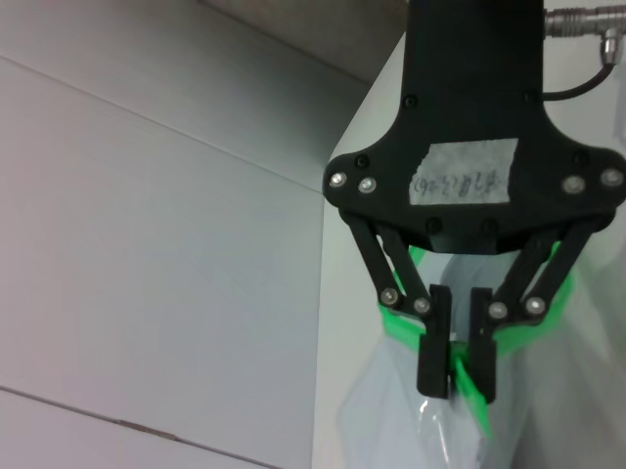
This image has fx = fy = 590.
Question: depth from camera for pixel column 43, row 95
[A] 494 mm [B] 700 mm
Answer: [B]

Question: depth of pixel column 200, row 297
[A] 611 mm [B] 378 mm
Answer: [A]

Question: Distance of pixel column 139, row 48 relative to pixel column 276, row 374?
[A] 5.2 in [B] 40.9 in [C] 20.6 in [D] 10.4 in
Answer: [C]

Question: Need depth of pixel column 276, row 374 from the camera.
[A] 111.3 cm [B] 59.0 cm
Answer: [B]

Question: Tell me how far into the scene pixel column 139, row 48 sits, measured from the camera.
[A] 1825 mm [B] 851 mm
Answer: [B]

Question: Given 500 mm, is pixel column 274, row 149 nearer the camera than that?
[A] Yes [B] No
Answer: [B]

